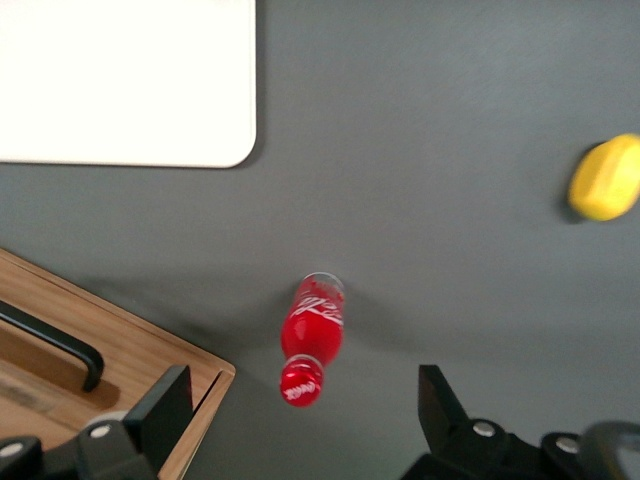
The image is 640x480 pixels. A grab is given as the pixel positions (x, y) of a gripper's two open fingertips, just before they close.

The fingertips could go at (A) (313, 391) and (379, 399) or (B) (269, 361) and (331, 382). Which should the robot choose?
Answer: B

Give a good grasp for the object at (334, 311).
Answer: [[271, 351], [339, 360]]

